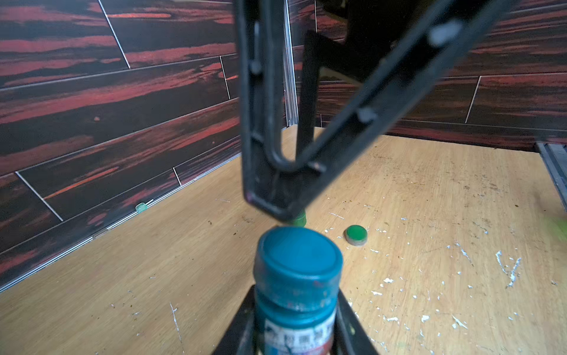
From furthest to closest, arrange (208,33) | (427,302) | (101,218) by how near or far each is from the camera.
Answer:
(208,33)
(101,218)
(427,302)

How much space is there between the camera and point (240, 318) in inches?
2.71

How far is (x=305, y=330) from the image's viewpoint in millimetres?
63

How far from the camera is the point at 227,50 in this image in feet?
1.85

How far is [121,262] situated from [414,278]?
18.35 inches

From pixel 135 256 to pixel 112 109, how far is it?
0.28 m

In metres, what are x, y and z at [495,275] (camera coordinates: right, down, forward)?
(0.263, 0.116, 0.255)

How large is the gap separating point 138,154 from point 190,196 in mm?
145

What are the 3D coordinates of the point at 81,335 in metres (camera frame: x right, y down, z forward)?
(-0.270, 0.187, 0.255)

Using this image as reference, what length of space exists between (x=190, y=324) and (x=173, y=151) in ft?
1.32

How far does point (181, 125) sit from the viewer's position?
51.6 centimetres

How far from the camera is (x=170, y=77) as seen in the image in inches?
18.35

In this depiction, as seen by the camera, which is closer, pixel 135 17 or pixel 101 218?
pixel 135 17

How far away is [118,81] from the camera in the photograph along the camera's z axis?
0.40 metres

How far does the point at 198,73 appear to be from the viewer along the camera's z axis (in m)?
0.52

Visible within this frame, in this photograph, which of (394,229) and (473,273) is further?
(394,229)

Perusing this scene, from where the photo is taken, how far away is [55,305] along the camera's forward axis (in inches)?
11.58
